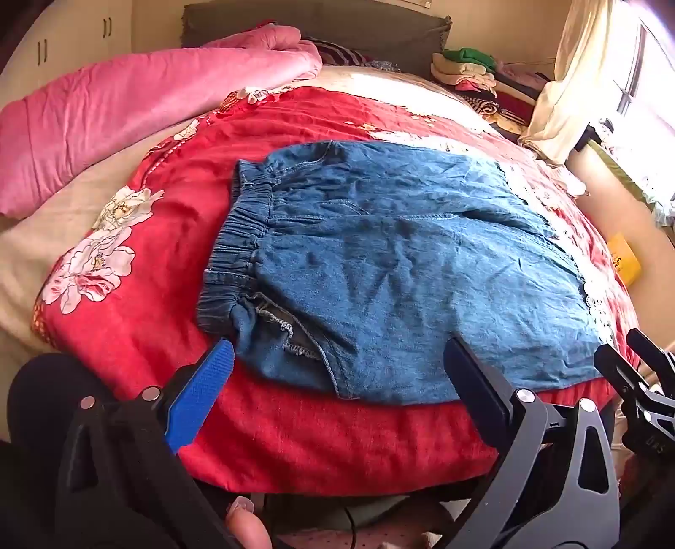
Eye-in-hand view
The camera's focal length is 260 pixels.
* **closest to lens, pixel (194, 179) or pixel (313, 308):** pixel (313, 308)
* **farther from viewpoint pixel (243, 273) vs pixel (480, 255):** pixel (480, 255)
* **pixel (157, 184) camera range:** 0.275 metres
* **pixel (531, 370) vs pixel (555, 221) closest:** pixel (531, 370)
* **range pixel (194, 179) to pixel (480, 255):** 0.343 metres
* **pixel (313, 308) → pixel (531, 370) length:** 0.201 metres
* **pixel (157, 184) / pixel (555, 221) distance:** 0.648 metres
